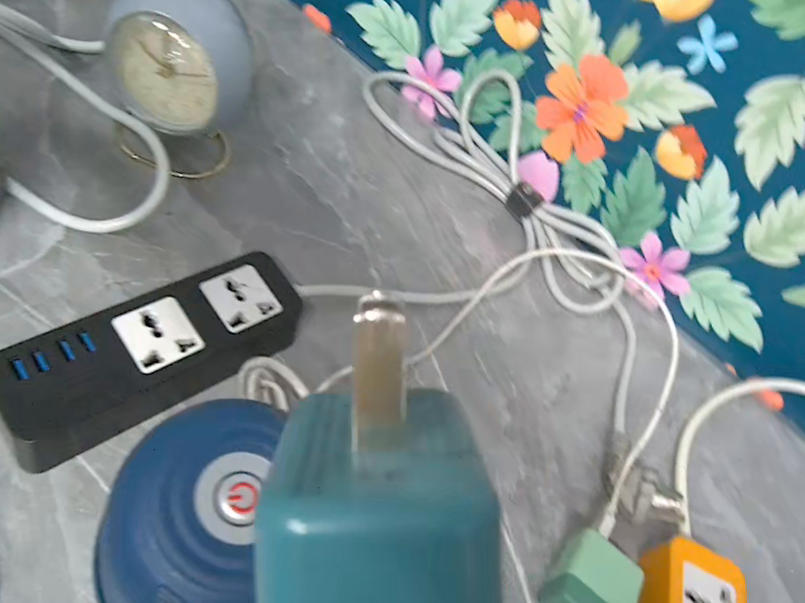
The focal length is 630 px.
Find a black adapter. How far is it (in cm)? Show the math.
Location: (109, 369)
Edges: (1, 421), (287, 278)
Apparent span = √((287 − 1)² + (421 − 278)²) = 320 px
Physical span ≈ 16.2 cm
Depth = focal length × physical span / apparent span = 630 × 16.2 / 320 = 31.9 cm
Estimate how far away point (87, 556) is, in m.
0.287
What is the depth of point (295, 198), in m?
0.455
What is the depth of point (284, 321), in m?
0.358
